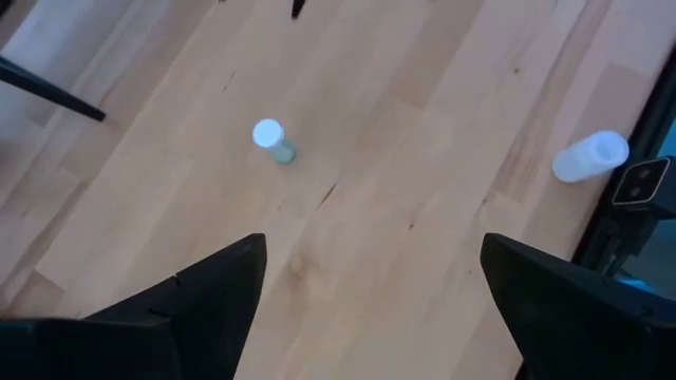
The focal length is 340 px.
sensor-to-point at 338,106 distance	371 mm.
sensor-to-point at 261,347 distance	333 mm.
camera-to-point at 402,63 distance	373 mm.
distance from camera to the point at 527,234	330 mm.
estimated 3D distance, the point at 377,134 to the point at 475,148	101 mm.
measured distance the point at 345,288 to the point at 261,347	101 mm.
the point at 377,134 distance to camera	361 mm.
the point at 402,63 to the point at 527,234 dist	219 mm.
